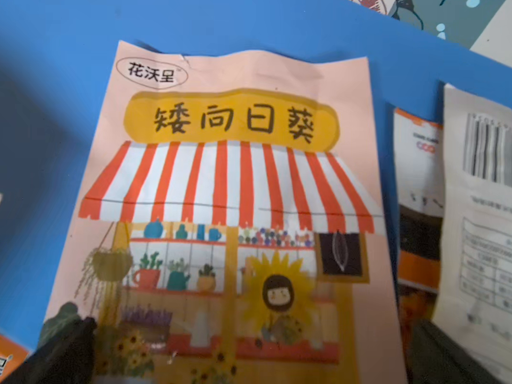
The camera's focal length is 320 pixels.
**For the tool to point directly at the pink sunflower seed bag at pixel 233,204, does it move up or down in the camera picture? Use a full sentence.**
The gripper, to aim squarely at the pink sunflower seed bag at pixel 233,204, must move in the image up.

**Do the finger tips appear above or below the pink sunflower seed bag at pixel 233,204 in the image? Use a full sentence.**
The finger tips appear below the pink sunflower seed bag at pixel 233,204 in the image.

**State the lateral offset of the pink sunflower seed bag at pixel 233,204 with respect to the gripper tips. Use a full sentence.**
I need to move sideways to line up with the pink sunflower seed bag at pixel 233,204, and the move is 0.005 m left.

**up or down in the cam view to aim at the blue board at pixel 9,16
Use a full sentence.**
To point straight at the blue board at pixel 9,16, the robot's hand shifts in its camera picture up.

